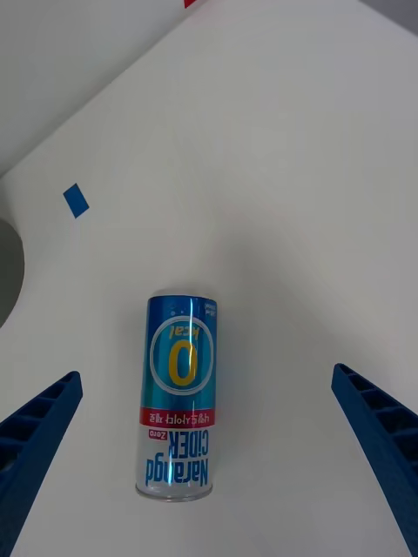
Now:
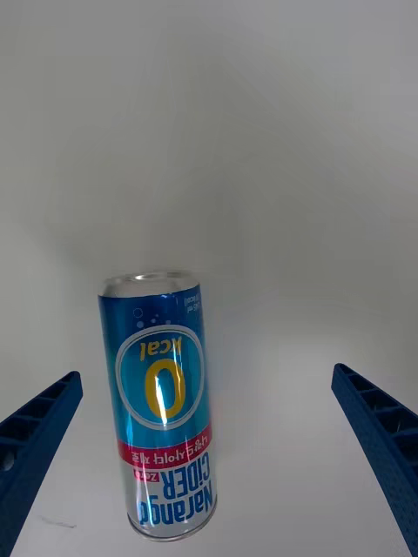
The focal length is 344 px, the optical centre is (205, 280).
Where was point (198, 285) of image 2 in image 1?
[215, 301]
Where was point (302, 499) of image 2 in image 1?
[290, 513]
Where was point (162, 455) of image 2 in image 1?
[172, 416]
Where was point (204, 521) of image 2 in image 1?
[198, 495]
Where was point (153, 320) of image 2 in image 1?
[182, 312]
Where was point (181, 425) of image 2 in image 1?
[191, 394]
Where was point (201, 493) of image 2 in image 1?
[198, 463]
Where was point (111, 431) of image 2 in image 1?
[132, 432]
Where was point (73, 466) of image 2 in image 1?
[93, 467]
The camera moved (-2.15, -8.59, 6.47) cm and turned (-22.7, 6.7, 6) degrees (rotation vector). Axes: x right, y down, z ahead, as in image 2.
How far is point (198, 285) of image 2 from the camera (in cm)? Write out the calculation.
Match in image 1: (215, 301)
Lens distortion: small
Without the rotation = (215, 301) rotated by (22.7, -6.7, -6) degrees = (168, 161)
Disparity in y = 161 - 285 = -124 px
Pixels from centre = 161 - 280 = -119 px
Depth = (focal length · move down - pixels from centre · move ahead) / disparity = (344 · (-8.59) - (-119) · 6.47) / (-124) = (-2954.96 - (-769.93)) / (-124) = -2185.03 / (-124) = 17.6 cm
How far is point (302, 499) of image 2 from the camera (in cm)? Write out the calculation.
Match in image 1: (290, 513)
Lens distortion: small
Without the rotation = (290, 513) rotated by (22.7, -6.7, -6) degrees = (252, 341)
Disparity in y = 341 - 499 = -158 px
Pixels from centre = 341 - 280 = 61 px
Depth = (focal length · move down - pixels from centre · move ahead) / disparity = (344 · (-8.59) - 61 · 6.47) / (-158) = (-2954.96 - 394.67) / (-158) = -3349.63 / (-158) = 21.2 cm
